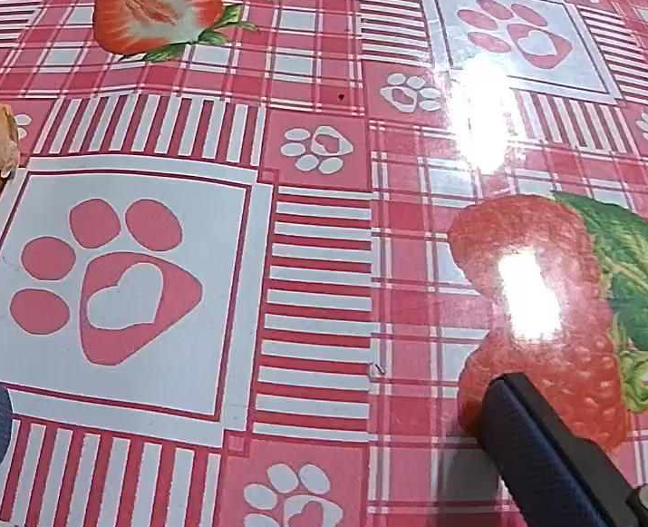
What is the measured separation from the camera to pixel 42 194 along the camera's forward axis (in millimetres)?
135

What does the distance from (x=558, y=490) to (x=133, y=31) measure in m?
0.184

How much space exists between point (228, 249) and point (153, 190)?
0.027 meters

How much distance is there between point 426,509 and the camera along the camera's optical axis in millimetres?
107

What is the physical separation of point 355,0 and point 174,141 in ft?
0.321

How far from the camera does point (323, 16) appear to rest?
0.188 m

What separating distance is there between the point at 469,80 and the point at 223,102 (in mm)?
83

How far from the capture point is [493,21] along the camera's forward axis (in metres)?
0.199

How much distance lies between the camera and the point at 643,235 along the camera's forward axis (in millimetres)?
150

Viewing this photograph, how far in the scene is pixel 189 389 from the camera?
0.114m

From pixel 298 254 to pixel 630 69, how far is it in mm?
166

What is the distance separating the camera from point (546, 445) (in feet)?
0.290

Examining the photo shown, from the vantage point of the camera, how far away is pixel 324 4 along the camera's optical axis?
0.631 ft

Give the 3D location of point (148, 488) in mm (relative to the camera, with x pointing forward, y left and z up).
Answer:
(102, 34, -46)

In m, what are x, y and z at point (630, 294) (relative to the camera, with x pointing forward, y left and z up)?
(0.139, -0.086, -0.010)

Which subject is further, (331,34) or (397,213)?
(331,34)

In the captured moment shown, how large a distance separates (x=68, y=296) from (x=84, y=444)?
37mm

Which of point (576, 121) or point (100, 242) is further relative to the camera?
point (576, 121)

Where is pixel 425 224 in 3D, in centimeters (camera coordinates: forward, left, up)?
(14.3, -2.7, 1.0)

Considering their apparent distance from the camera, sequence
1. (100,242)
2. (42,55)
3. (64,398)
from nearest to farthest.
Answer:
1. (64,398)
2. (100,242)
3. (42,55)

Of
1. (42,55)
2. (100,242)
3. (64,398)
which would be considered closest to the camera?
(64,398)

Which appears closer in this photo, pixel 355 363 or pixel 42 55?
pixel 355 363

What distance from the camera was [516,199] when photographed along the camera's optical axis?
15.2cm
